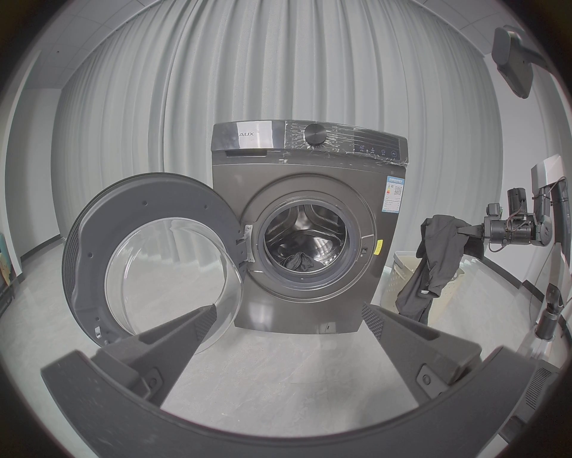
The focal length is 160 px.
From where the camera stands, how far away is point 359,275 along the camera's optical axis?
0.515 meters

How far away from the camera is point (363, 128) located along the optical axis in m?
0.364

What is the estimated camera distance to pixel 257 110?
0.811 meters

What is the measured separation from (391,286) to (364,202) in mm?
573

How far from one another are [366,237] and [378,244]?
0.155 ft

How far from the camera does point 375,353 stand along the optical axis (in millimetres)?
517

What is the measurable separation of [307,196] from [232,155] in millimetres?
247

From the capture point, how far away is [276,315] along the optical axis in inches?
23.45

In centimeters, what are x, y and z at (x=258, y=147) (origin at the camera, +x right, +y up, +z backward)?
(-7.3, 21.6, -38.5)

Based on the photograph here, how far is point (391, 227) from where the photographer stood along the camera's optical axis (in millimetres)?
450

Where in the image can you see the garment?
(438, 255)

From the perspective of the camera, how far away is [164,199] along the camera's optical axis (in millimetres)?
239

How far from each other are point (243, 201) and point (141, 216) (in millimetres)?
277

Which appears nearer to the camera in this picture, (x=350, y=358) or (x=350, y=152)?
(x=350, y=152)

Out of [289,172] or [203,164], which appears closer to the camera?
[289,172]

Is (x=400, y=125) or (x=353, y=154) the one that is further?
(x=400, y=125)

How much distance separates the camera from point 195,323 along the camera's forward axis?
0.073m

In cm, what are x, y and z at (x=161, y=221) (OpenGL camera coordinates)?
(-23.1, 1.3, -24.4)
